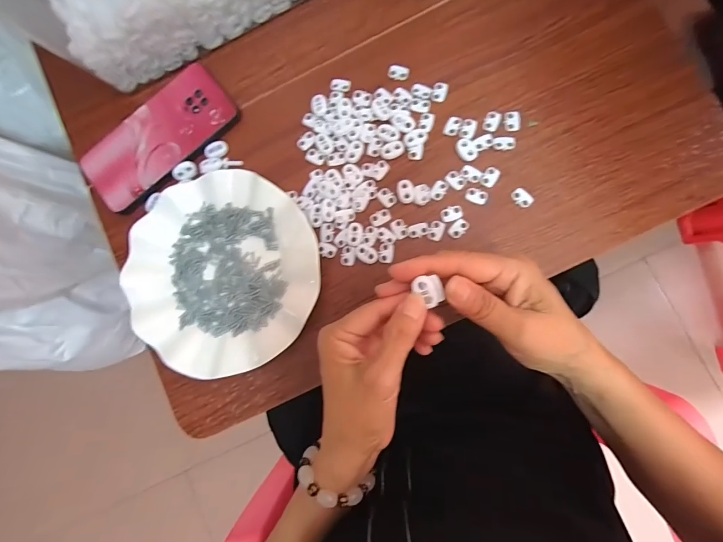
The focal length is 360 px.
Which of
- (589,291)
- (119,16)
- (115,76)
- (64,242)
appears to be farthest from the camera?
(589,291)

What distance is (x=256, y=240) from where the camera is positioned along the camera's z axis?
35.0cm

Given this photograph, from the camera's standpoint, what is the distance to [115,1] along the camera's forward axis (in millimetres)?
319

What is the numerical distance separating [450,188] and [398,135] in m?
0.07

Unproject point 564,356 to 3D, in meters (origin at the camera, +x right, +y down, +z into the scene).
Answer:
(0.132, 0.056, 0.231)

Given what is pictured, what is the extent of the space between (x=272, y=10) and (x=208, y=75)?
9.4 cm

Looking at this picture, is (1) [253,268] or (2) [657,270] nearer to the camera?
(1) [253,268]

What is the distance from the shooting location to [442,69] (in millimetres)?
351

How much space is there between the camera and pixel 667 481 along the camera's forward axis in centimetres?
25.2

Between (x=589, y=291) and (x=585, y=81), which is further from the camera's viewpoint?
(x=589, y=291)

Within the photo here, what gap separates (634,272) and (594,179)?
0.63 metres

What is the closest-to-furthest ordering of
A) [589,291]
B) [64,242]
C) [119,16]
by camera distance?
[119,16], [64,242], [589,291]

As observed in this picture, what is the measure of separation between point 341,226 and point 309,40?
205 mm

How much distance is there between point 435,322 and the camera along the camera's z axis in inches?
9.66

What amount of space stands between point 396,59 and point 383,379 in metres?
0.31

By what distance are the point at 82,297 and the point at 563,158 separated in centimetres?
73.3

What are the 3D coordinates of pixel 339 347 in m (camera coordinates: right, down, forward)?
(-0.015, 0.053, 0.245)

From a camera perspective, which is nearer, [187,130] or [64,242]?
[187,130]

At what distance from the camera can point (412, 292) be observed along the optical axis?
24.1 centimetres

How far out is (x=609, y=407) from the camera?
0.822 ft

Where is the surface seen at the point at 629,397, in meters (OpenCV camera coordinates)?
(0.182, 0.086, 0.243)

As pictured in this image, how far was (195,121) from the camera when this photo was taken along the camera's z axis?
14.27 inches

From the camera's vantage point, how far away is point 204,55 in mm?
378
